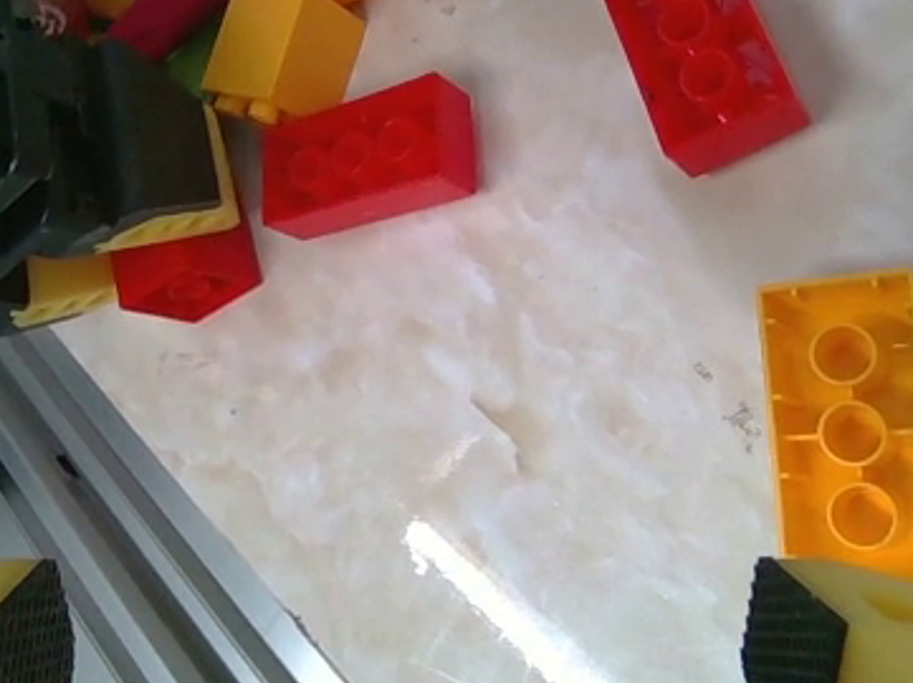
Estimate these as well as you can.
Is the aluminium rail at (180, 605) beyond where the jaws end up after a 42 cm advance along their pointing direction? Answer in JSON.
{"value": false}
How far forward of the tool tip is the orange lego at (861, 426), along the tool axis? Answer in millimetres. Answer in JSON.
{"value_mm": 93}
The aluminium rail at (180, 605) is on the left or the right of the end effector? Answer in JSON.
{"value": "left"}
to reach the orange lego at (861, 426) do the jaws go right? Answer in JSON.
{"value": true}
